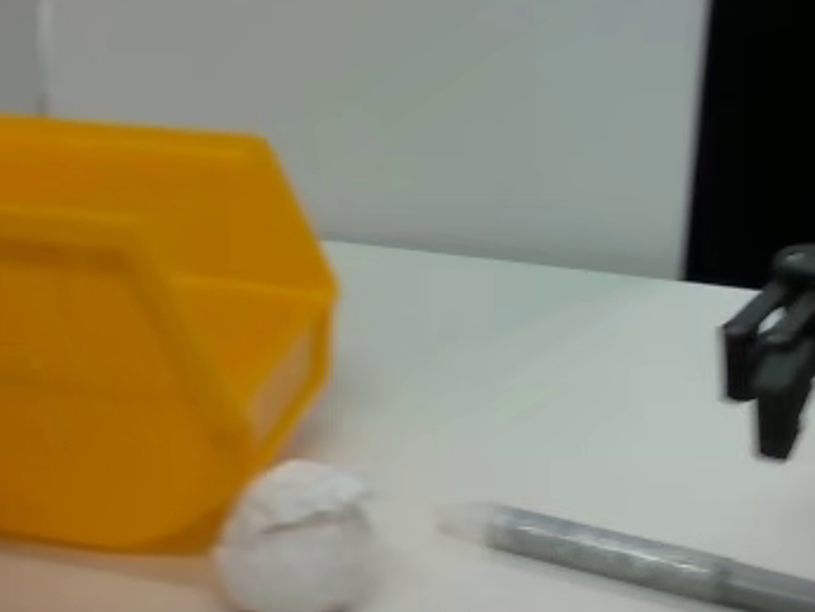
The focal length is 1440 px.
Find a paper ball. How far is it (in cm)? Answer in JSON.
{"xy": [289, 537], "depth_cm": 43.6}
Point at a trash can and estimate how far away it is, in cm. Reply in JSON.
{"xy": [12, 306], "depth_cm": 46.5}
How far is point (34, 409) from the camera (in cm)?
47.3
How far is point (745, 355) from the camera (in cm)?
44.9
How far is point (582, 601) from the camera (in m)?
0.468
